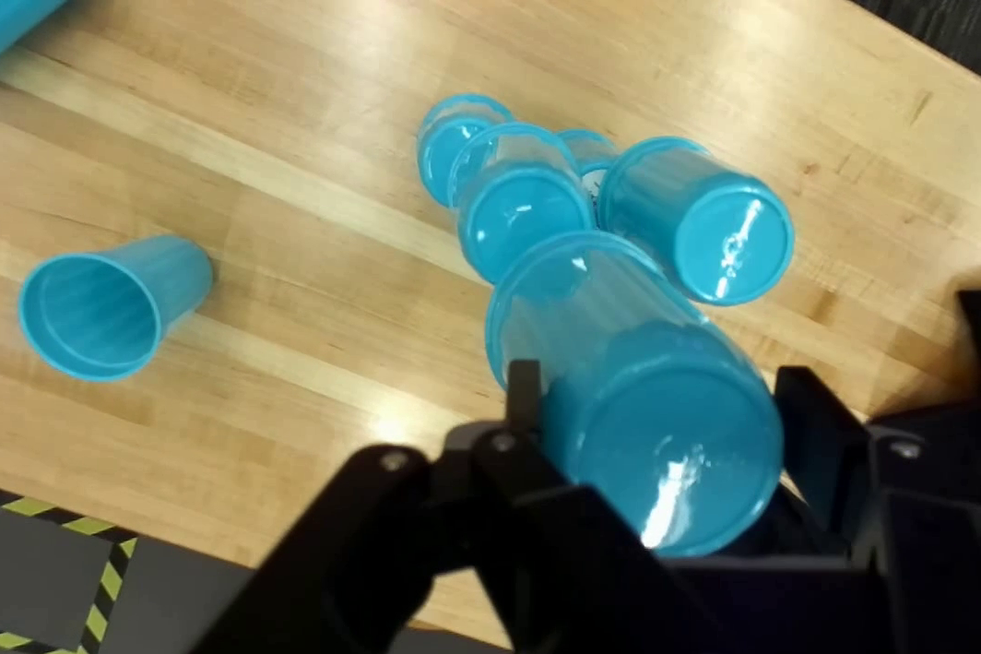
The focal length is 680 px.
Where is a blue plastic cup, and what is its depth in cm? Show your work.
Pixel: (109, 298)
Edges: (107, 251), (130, 374)
Size in pixels = sqrt((130 - 107)^2 + (374 - 251)^2) = 125 px
Physical size ≈ 7.3 cm
Depth = focal length * physical size / size in pixels = 680 * 7.3 / 125 = 39.7 cm
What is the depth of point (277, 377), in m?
0.52
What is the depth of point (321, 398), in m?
0.52
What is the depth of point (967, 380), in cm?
56.1
